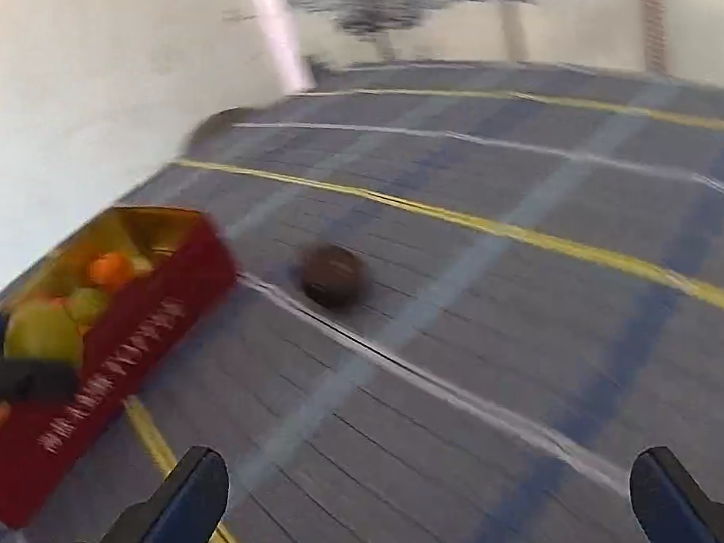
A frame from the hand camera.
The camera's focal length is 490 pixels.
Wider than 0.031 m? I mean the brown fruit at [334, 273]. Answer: Yes.
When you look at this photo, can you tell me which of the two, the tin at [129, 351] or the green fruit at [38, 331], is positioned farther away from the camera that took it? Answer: The tin.
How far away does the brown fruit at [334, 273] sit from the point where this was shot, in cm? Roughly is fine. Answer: 26 cm.
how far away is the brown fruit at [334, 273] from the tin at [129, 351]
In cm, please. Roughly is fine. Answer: 13 cm.
